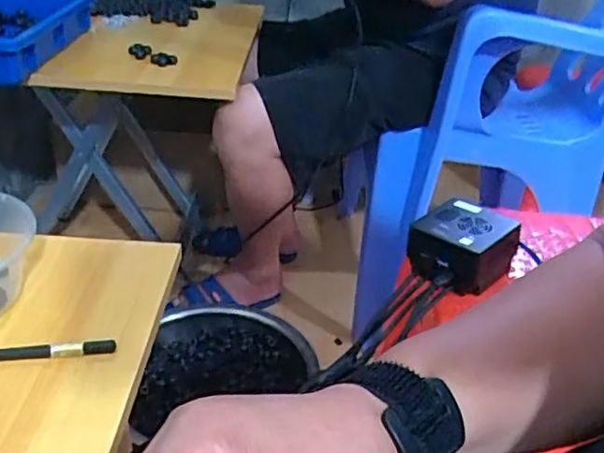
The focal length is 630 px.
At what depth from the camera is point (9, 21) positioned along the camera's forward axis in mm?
931

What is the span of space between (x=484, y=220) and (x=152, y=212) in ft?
3.27

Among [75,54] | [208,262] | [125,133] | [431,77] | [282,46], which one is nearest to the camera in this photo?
[75,54]

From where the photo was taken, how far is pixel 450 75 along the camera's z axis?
36.16 inches

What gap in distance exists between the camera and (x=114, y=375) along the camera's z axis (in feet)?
1.31

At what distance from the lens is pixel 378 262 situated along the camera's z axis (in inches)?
43.67

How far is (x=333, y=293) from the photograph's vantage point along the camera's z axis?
1233mm

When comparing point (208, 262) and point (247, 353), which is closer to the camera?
point (247, 353)

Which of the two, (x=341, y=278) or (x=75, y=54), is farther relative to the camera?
(x=341, y=278)

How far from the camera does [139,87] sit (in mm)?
832

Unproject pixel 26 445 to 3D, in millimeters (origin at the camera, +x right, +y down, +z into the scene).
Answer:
(-153, 122, 347)

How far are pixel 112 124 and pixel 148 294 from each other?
769 mm

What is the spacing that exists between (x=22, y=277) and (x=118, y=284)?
7.0 cm

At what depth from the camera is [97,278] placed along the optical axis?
1.618ft

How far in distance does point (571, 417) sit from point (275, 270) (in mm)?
878

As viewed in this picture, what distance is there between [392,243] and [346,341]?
204mm

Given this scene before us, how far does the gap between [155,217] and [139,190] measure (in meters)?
0.09

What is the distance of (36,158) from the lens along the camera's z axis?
3.952ft

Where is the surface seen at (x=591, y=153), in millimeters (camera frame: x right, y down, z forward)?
(494, -124, 1067)

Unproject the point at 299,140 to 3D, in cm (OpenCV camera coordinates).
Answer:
(-0.4, -12.9, 94.3)

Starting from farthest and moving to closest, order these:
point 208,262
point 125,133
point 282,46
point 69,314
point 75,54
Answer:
1. point 208,262
2. point 125,133
3. point 282,46
4. point 75,54
5. point 69,314

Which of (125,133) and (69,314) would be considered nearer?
(69,314)

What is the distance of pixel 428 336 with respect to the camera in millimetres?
287
